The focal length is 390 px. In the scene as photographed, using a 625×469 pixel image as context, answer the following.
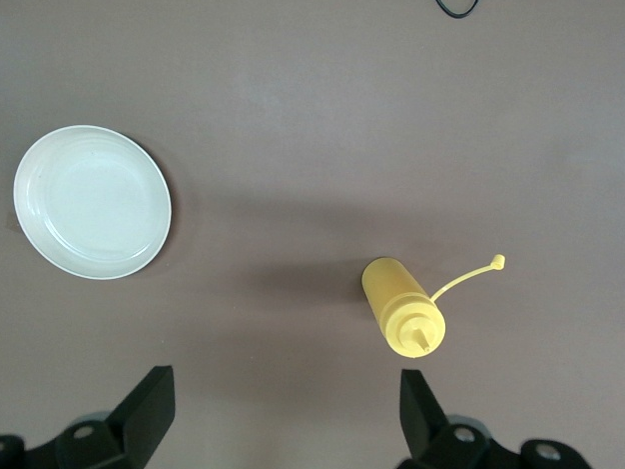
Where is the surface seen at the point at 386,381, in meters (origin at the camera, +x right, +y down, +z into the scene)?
(0.113, 0.224, 0.585)

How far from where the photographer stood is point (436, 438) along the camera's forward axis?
4.15 inches

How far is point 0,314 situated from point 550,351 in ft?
2.666

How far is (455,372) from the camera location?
583 millimetres

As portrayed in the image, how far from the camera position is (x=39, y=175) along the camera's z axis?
499 millimetres

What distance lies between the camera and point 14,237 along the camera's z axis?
0.528m

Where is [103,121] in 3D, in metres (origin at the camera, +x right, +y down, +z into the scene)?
(-0.269, -0.145, 0.497)

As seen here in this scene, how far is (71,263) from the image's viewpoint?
1.711ft

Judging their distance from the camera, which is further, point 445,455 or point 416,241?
point 416,241

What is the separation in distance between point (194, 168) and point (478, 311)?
45.0cm

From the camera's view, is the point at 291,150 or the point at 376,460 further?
the point at 376,460

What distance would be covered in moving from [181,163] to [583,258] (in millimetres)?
577

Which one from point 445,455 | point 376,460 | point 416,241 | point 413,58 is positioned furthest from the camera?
point 376,460

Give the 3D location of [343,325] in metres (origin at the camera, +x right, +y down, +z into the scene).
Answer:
(0.046, 0.133, 0.563)

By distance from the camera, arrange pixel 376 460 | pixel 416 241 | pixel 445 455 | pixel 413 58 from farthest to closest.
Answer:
1. pixel 376 460
2. pixel 416 241
3. pixel 413 58
4. pixel 445 455

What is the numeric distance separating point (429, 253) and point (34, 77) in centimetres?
56.3

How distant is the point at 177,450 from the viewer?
0.607 meters

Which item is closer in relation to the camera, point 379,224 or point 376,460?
point 379,224

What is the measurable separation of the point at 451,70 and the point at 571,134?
0.185 m

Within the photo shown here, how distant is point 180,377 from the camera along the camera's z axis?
0.578 meters

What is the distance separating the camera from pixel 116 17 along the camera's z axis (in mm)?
471

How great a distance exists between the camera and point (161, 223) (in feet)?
1.688

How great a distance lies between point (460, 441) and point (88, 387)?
63.5 cm
